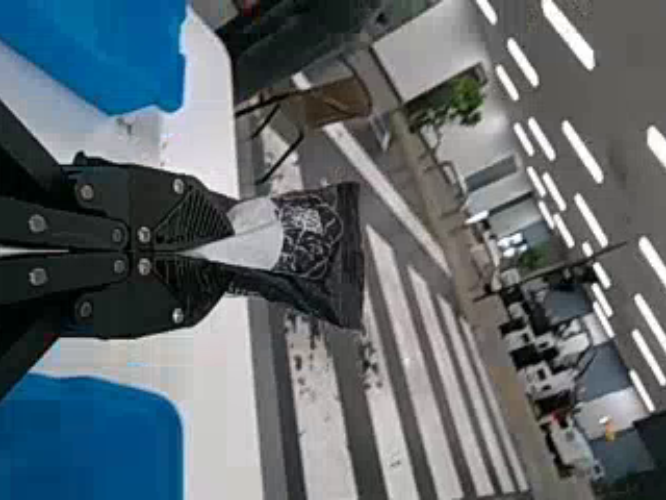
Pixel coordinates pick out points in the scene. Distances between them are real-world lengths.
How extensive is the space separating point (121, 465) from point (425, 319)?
13.950 ft

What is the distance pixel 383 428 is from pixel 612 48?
12.694 feet

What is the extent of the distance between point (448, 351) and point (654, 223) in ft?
8.225

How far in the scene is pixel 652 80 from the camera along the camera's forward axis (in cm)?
346.3

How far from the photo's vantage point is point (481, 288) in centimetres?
702.9

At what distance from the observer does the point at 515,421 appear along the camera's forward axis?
6092mm

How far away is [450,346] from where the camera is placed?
4.832m

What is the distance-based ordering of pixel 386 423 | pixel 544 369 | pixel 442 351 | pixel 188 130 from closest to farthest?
pixel 188 130 → pixel 386 423 → pixel 442 351 → pixel 544 369

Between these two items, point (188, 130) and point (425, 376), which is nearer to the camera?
point (188, 130)

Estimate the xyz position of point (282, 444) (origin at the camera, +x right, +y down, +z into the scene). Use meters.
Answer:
(-0.187, 0.731, 1.718)

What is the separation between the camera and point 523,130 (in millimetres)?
6955

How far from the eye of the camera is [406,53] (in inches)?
285.23

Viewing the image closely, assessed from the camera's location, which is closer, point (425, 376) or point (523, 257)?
point (425, 376)

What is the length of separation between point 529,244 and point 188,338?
23.810 feet

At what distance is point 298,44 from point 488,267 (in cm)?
607.7

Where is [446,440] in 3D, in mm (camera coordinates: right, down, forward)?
(862, 1446, 3356)

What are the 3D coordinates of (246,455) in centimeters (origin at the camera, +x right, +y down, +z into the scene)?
(-8.7, 20.9, 47.0)

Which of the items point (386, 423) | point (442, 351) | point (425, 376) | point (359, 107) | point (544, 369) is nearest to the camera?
point (359, 107)

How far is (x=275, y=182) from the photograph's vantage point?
2.667 m

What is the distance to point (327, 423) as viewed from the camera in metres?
2.052

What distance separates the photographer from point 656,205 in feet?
13.620

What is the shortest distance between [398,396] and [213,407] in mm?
2643

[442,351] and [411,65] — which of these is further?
[411,65]
